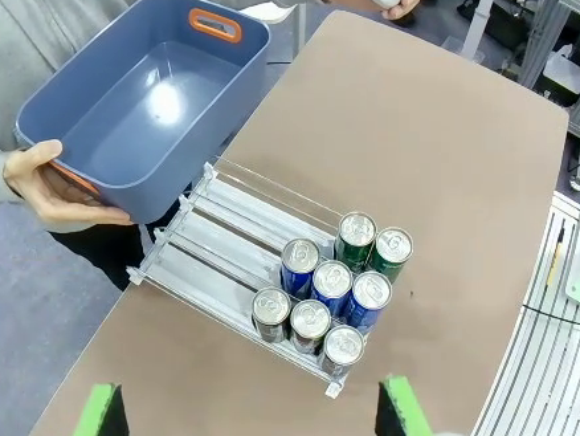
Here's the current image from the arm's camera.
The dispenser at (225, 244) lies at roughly 776 millimetres from the camera.
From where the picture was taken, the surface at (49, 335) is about 1575 millimetres away.
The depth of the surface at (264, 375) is 687 millimetres.
